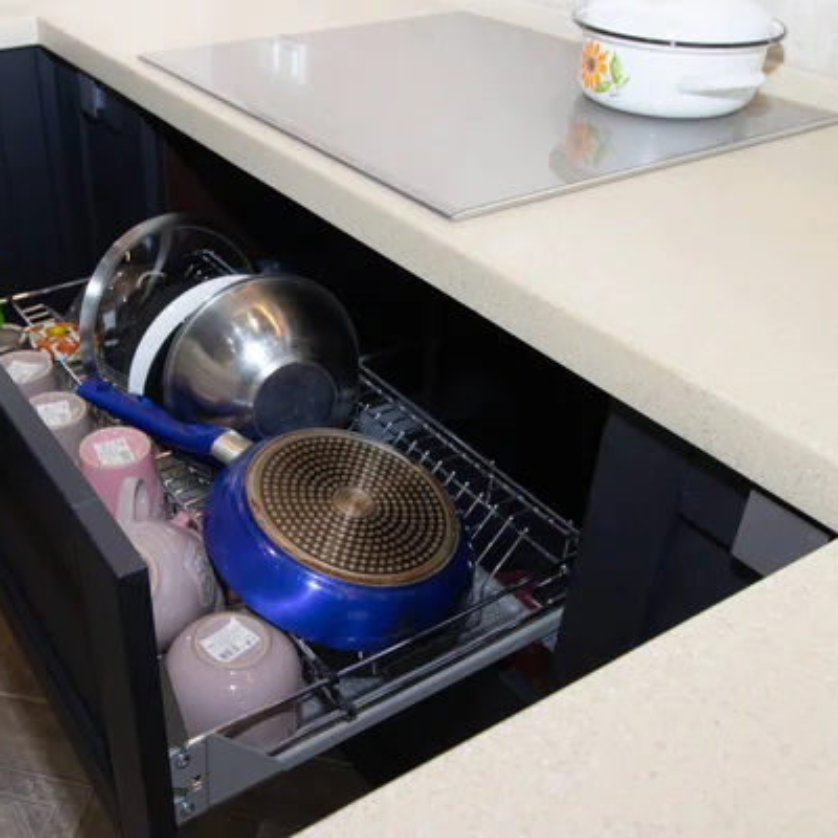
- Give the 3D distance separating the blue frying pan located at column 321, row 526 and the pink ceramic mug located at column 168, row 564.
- approx 0.15m
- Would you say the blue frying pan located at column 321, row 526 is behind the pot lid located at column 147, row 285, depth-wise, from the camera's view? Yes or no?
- no
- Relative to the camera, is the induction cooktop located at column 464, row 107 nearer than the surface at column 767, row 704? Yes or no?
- no
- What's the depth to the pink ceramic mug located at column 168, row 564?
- 1.45m or so.
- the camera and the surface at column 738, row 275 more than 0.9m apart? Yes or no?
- yes
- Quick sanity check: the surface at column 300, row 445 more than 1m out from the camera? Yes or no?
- yes
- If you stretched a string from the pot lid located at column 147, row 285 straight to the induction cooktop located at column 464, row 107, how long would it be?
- Roughly 0.46m.
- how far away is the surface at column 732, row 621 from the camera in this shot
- 0.98m, roughly.
